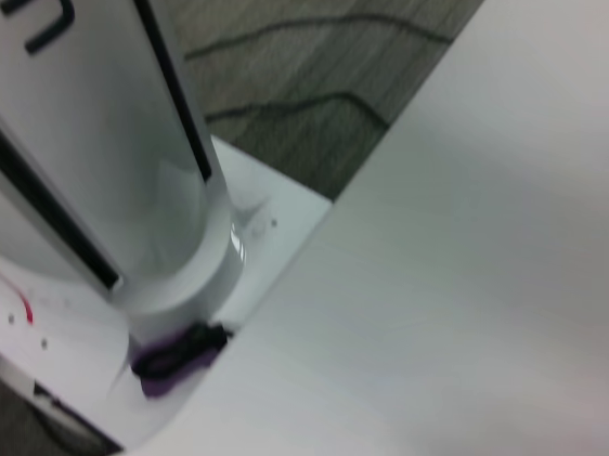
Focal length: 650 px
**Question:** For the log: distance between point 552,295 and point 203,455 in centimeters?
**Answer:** 15.9 centimeters

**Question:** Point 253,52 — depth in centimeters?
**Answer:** 149.5 centimeters

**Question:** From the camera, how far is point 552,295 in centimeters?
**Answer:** 28.0 centimeters

